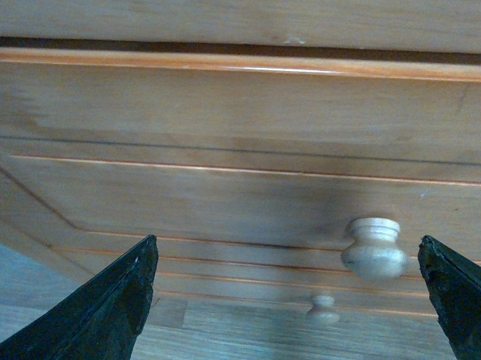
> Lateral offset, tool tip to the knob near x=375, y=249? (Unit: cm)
right: 3.3 centimeters
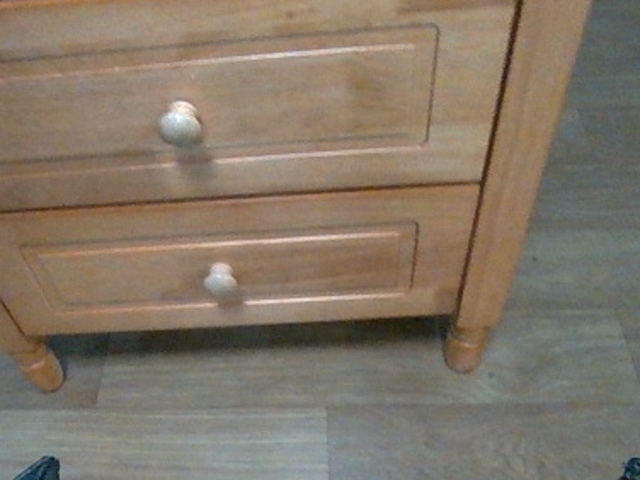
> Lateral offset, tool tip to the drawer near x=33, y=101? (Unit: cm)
left: 14.9 centimeters
